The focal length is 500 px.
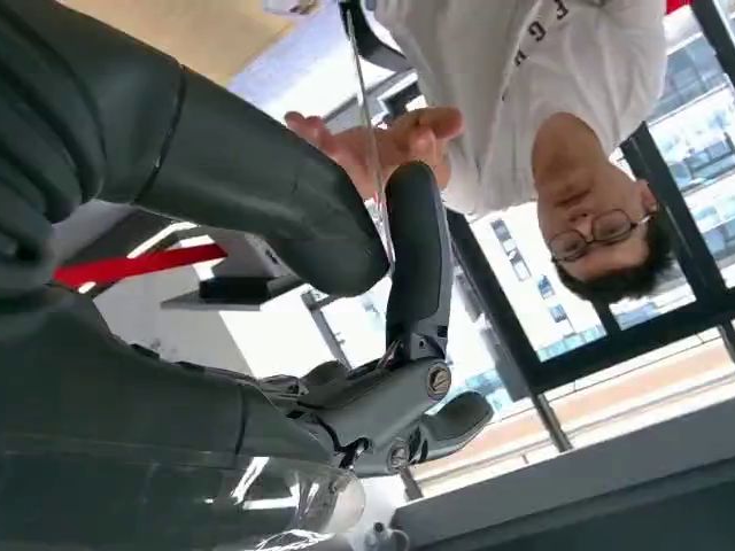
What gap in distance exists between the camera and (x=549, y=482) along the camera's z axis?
3214 mm

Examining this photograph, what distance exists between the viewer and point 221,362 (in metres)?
3.164

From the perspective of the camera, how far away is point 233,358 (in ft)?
10.281

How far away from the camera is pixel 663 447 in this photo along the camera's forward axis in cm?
294.8

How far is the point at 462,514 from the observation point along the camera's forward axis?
3439 millimetres

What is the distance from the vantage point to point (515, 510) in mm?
3298

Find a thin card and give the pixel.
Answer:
[368,126]

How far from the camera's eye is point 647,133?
301.1cm
